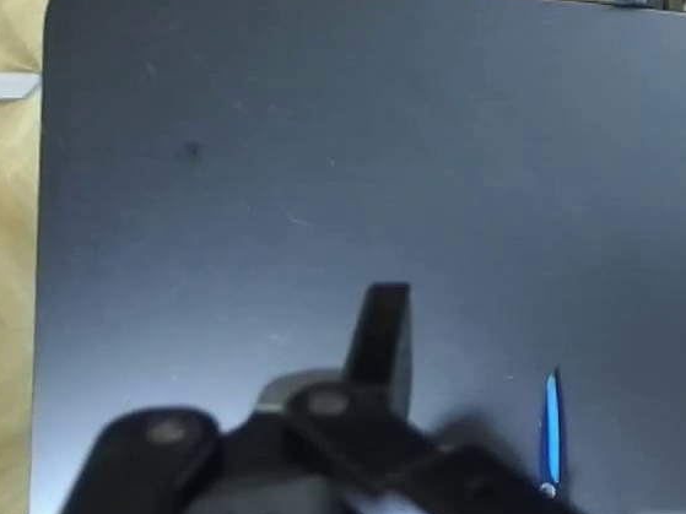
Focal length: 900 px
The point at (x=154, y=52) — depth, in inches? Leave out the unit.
23.7
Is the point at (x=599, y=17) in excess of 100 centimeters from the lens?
Nope
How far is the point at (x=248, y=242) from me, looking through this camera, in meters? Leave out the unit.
0.603
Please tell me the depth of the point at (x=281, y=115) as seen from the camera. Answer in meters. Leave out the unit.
0.577
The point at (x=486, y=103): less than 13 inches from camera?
Nope
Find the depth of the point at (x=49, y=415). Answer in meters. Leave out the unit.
0.688
